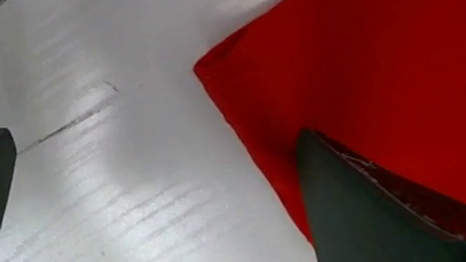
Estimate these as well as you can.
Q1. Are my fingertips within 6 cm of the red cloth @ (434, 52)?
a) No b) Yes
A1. a) No

